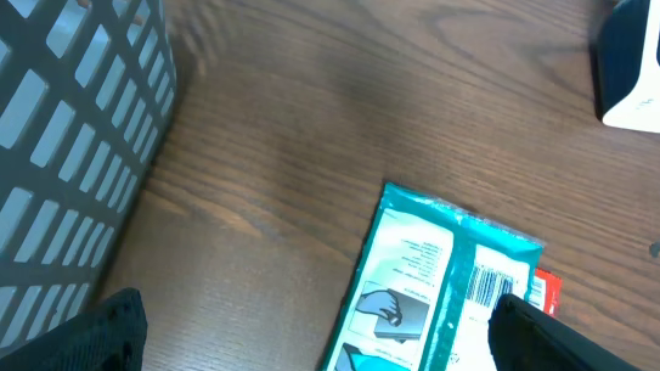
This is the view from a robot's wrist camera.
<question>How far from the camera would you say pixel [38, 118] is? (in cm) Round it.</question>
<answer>14 centimeters</answer>
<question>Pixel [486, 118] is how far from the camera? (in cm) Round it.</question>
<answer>37 centimeters</answer>
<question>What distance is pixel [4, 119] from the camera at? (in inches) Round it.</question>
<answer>5 inches</answer>
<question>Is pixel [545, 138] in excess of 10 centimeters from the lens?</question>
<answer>yes</answer>
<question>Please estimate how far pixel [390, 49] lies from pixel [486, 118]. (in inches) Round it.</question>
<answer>4 inches</answer>
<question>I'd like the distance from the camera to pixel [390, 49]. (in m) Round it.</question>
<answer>0.37 meters</answer>
